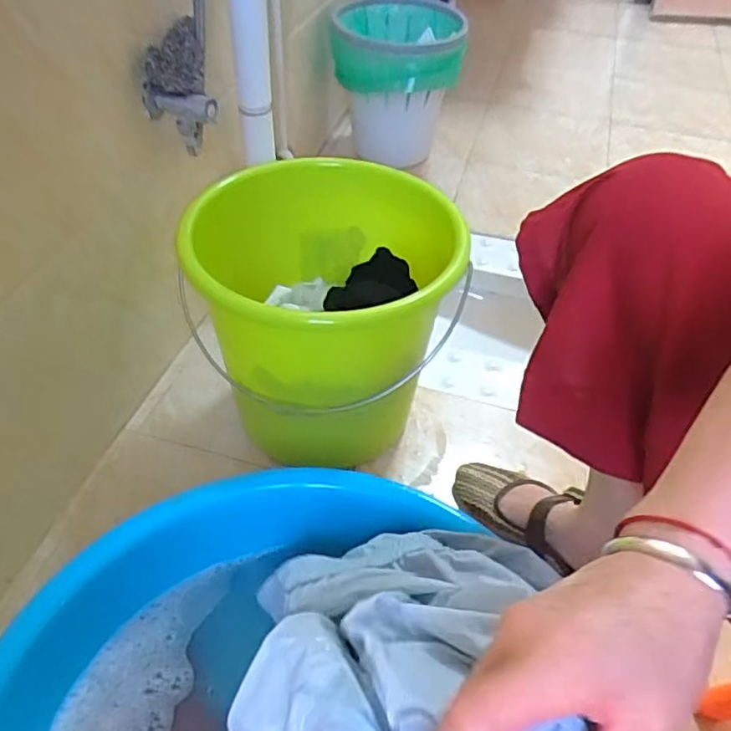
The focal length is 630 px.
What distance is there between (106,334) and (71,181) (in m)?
0.19

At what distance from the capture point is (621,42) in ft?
6.42

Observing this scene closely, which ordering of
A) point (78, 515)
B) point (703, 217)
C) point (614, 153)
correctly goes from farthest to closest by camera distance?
point (614, 153)
point (78, 515)
point (703, 217)

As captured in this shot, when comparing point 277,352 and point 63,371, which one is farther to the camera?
point 63,371

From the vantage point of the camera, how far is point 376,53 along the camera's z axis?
1097 millimetres

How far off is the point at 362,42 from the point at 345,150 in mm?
375

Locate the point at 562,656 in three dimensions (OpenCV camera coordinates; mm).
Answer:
(72, 107, 231)

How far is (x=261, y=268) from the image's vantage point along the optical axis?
876mm

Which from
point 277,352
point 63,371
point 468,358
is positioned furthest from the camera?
point 468,358

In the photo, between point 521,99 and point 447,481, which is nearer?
point 447,481

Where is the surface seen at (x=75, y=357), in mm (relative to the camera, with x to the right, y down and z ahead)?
(-330, -9, 721)

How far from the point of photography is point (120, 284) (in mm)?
771

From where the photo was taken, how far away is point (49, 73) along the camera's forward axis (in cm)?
59.4

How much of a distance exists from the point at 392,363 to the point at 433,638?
1.191ft

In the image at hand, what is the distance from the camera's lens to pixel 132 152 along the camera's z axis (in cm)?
73.7

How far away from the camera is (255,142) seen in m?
0.95

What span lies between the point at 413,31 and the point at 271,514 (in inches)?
45.72

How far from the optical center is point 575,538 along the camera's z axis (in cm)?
68.0

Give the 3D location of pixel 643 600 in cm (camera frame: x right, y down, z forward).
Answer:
(11.0, 9.3, 25.0)

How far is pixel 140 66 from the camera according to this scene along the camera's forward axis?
0.70m

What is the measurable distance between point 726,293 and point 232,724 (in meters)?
0.40

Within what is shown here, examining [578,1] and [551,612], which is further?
[578,1]

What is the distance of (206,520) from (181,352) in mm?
370
